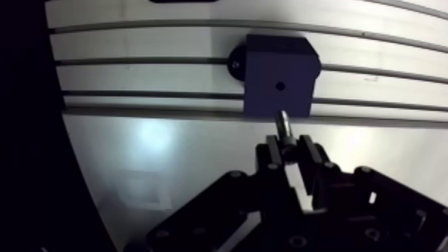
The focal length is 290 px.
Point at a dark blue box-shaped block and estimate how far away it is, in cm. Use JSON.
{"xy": [281, 74], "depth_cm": 28.8}
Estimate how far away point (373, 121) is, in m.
0.39
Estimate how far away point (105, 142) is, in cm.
41.2
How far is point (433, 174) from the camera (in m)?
0.44
